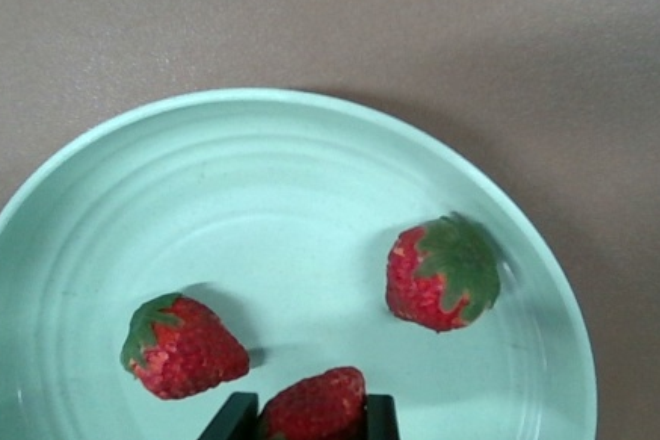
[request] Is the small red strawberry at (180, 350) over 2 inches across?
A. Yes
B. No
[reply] B
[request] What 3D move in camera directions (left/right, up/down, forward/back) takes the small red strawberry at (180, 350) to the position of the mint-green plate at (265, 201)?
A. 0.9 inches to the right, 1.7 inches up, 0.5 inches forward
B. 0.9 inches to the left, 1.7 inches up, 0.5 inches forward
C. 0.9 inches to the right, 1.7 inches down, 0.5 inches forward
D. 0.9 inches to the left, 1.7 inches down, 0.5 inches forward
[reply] A
